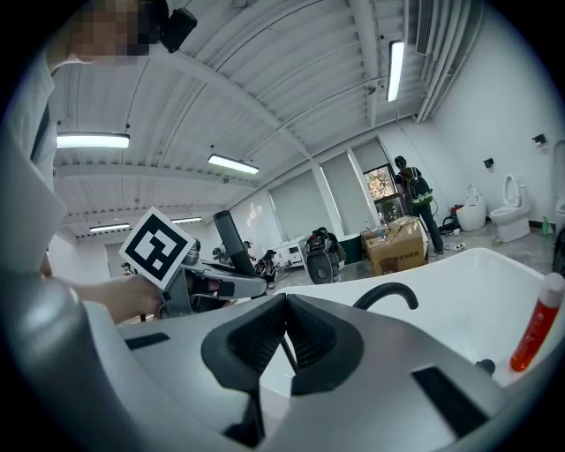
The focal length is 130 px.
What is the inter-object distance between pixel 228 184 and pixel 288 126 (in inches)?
94.99

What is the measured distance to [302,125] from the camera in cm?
281.3

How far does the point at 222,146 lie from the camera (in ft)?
8.69

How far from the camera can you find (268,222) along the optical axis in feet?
16.56

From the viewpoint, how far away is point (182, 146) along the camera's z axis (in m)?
2.13

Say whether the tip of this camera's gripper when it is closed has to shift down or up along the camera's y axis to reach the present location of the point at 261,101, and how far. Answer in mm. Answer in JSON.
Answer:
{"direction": "up", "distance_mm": 2269}

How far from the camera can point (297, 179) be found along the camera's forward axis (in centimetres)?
458.3

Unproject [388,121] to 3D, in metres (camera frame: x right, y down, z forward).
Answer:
(3.028, -3.020, 2.707)

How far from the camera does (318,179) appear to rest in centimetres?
417.5

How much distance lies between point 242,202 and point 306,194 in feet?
9.09

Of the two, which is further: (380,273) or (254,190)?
(254,190)

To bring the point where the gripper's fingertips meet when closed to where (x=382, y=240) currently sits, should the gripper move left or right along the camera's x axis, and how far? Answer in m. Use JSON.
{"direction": "right", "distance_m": 1.684}

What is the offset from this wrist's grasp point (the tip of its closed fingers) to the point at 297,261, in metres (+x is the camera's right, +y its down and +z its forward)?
(0.409, 1.062, 3.875)

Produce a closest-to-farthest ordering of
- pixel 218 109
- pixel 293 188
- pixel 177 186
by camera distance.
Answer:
pixel 218 109
pixel 177 186
pixel 293 188

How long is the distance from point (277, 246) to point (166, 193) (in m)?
3.90

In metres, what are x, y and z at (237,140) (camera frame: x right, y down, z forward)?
(-1.076, -1.905, 2.645)

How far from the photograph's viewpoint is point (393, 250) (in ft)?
5.57

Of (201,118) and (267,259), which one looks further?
(267,259)

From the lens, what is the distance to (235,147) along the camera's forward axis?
2.85 meters

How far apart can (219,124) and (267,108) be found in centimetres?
97.8

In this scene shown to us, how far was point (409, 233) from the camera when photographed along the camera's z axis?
160.7 cm

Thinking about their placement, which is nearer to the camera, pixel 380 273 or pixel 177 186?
pixel 380 273

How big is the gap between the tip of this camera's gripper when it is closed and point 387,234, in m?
2.67

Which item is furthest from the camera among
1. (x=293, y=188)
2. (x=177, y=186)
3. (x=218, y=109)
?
(x=293, y=188)

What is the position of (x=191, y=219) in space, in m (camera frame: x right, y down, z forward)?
(-3.940, -0.241, 4.983)

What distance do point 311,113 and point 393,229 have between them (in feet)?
9.63

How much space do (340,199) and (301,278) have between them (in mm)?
2637
